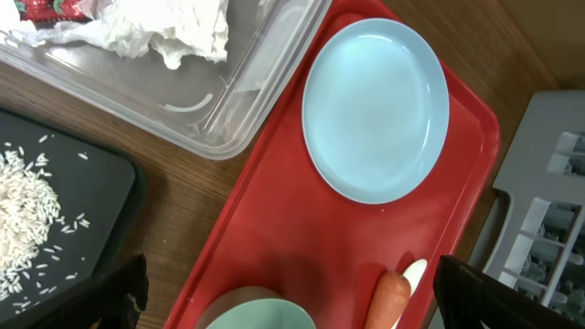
Relative to my fingers, the pale blue bowl near [377, 97] is on my right.
The TCP must translate sideways to align with the red tray near [302, 242], by 1.0 centimeters right.
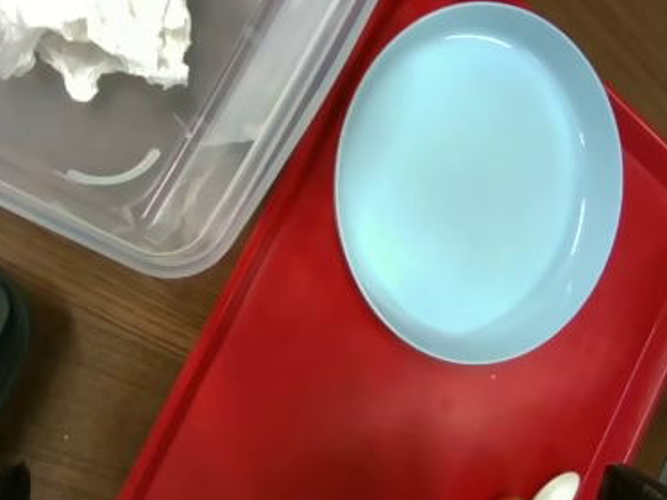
Relative to my fingers, the red tray near [338, 447] is on my right.
The TCP must translate sideways to align with the pale blue bowl near [481, 152], by 9.0 centimeters right.
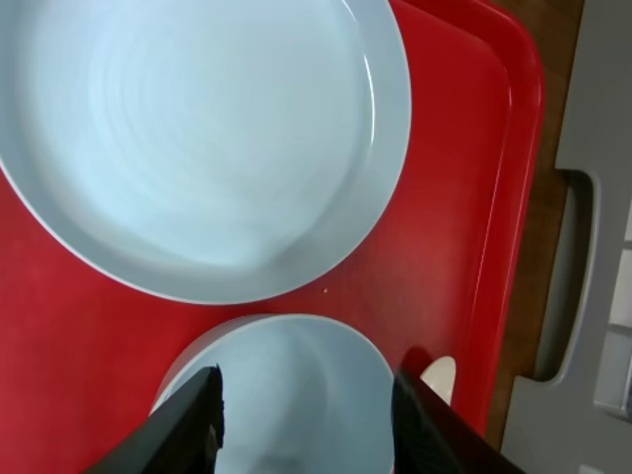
Relative to my fingers, the red tray near [33, 348] is on my left.
